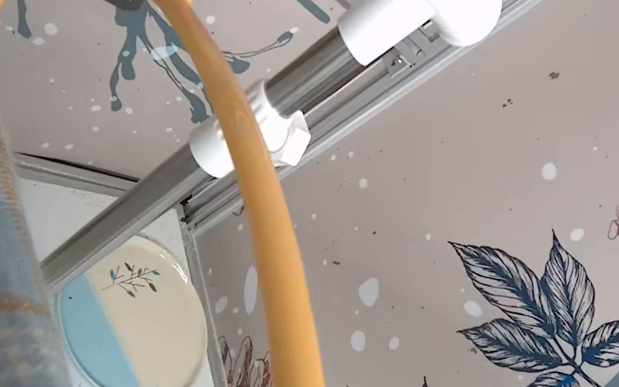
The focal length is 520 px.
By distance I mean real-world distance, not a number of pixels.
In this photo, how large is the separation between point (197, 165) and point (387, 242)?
42.0cm

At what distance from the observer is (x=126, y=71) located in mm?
628

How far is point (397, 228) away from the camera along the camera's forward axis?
25.87 inches

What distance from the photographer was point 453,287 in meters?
0.599

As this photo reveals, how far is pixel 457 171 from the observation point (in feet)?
2.044

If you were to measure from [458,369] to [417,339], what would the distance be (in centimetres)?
5.9

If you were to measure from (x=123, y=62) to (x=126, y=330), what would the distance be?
0.955ft

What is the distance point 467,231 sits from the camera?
602 millimetres

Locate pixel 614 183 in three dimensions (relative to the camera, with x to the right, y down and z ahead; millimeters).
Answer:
(307, -8, 521)

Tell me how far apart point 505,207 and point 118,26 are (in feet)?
1.486

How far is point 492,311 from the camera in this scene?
22.40 inches

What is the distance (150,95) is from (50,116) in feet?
0.382

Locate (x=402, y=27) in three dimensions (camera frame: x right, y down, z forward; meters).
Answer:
(0.037, -0.061, 0.215)

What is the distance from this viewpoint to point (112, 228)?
0.315 meters

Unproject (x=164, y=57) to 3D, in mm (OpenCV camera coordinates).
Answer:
(-167, -143, 626)

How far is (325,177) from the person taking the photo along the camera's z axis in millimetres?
738

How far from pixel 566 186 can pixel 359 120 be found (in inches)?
10.81

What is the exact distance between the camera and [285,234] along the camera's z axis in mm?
104
